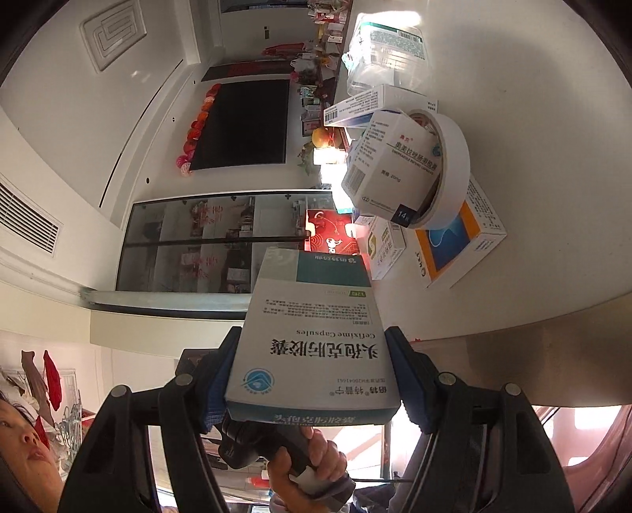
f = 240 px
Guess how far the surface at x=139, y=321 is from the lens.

About 51.1 inches.

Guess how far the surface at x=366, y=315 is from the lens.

About 4.7 inches.

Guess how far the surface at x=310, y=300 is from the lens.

About 4.9 inches.

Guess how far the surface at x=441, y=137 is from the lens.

About 4.3 inches.

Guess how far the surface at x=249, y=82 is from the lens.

About 110.4 inches.

